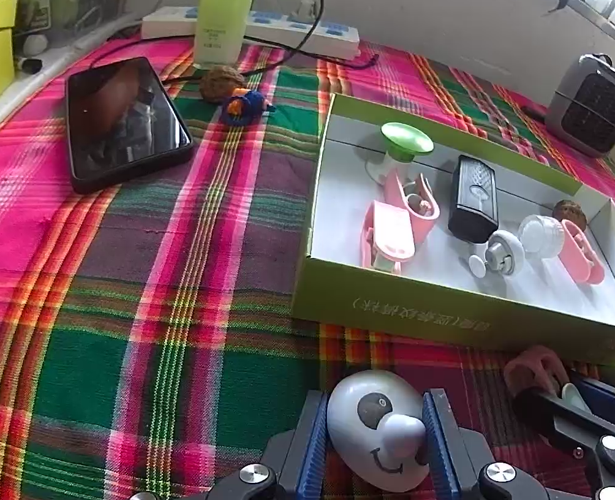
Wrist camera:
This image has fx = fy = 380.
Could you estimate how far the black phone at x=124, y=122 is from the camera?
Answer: Somewhere near 215 millimetres.
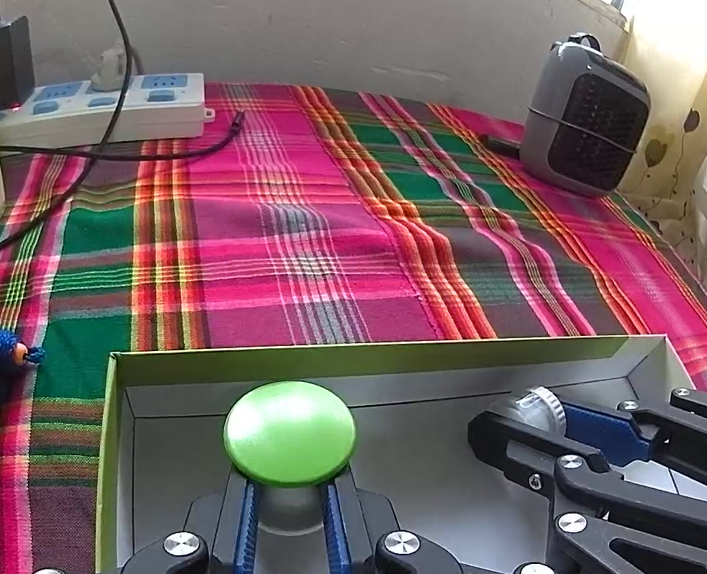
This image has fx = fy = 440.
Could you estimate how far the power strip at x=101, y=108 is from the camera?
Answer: Somewhere near 240 millimetres.
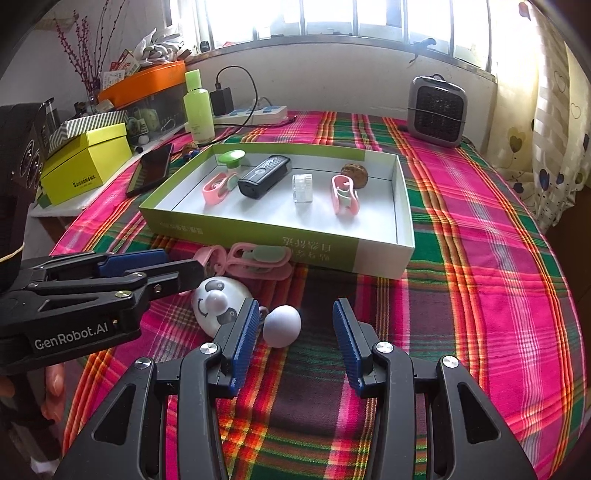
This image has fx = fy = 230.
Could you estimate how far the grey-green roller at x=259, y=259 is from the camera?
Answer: Somewhere near 152 millimetres.
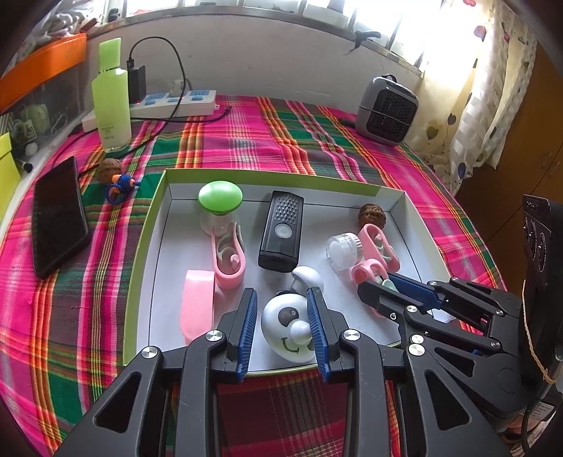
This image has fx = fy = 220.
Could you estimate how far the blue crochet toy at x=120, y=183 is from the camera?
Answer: Somewhere near 157 millimetres.
